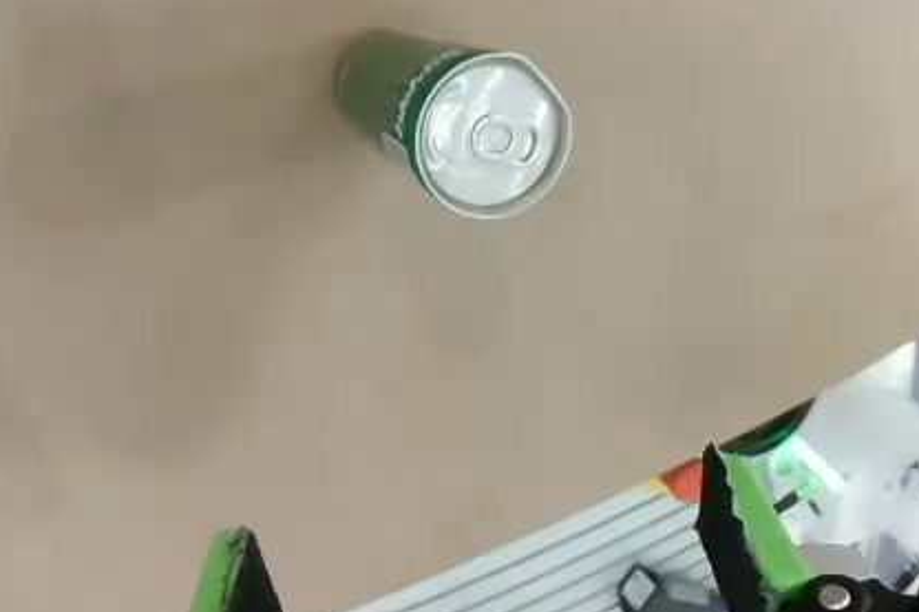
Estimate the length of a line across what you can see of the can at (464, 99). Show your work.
Actual span ≈ 4.5 cm
Endpoints: (406, 163), (506, 54)
Apparent span = √((506 - 406)² + (163 - 54)²) = 148 px
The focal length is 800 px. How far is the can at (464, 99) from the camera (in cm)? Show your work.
Distance from the camera = focal length × actual span / apparent span = 800 × 4.5 / 148 = 24.3 cm
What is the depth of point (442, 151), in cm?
23.9
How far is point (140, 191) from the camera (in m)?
0.334
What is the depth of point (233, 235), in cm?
35.4
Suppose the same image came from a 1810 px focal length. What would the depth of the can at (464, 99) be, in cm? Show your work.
Distance from the camera = focal length × actual span / apparent span = 1810 × 4.5 / 148 = 55.0 cm
